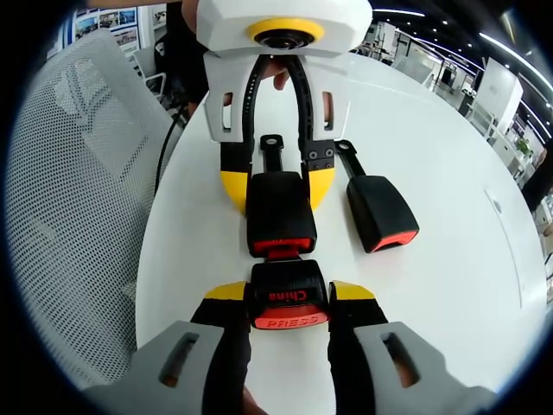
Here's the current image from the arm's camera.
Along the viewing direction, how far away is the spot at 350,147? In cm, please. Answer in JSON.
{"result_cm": 21.0}
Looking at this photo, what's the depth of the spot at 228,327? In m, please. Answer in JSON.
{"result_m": 0.063}
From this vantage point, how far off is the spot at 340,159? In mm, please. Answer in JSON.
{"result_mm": 209}
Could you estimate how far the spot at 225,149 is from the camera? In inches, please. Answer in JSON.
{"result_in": 4.7}
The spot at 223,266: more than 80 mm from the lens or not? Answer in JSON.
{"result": true}
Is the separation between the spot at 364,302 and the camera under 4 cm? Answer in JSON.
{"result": false}
